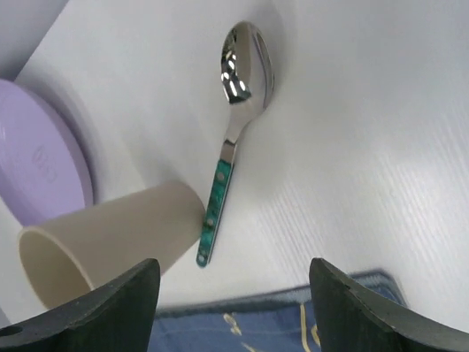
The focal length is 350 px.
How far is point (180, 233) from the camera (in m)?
0.280
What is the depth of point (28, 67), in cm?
35.8
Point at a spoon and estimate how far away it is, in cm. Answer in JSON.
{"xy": [247, 75], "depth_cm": 20.8}
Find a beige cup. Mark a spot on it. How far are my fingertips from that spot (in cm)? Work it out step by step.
Where the fingertips would meet: at (233, 262), depth ≈ 14.9 cm
Beige cup: at (72, 254), depth ≈ 19.8 cm
Forward = object depth - fingertip depth = 19.8 - 14.9 = 4.9 cm
Right of the fingertips ≈ -9.4 cm
Down from the fingertips ≈ 0.2 cm
Straight-line distance = sqrt(forward^2 + right^2 + down^2) = sqrt(4.9^2 + (-9.4)^2 + 0.2^2) = 10.6 cm
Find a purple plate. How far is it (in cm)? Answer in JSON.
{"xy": [31, 152], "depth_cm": 41.3}
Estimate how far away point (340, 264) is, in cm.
25.8
